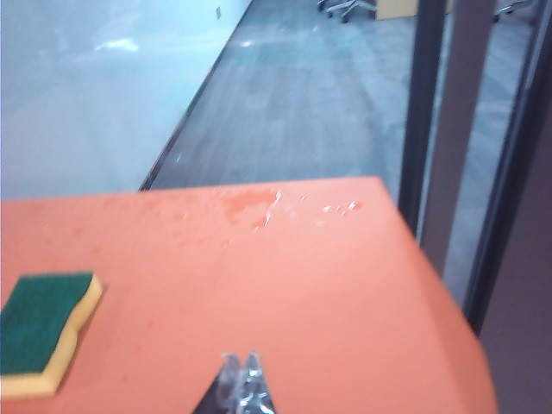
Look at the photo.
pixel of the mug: no mug in this image
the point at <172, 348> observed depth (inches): 12.7
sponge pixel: <44, 327>
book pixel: not in this picture
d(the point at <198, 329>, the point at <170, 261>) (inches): 3.9
